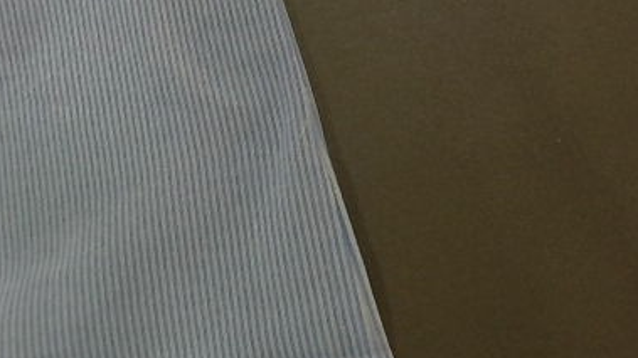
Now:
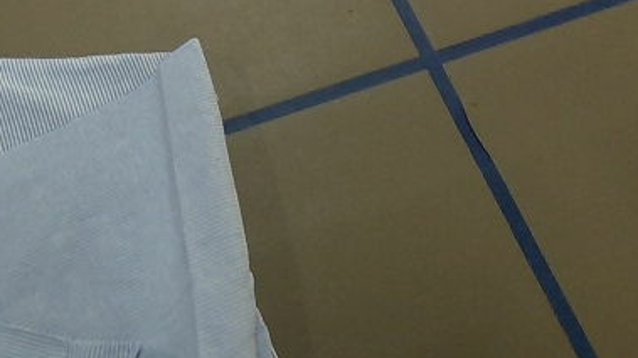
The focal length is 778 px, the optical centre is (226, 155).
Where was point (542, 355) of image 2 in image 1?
out of view
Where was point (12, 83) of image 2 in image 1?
out of view
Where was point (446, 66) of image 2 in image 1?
out of view
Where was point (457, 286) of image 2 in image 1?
out of view
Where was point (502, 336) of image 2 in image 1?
out of view
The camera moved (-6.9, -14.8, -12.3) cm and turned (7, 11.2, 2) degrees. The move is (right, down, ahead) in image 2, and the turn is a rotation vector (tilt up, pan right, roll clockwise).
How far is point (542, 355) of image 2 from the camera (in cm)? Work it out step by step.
In image 1: out of view, so can't triangulate
Estimated depth ≈ 41.3 cm
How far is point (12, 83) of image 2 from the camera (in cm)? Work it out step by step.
In image 1: out of view, so can't triangulate
Estimated depth ≈ 48.6 cm
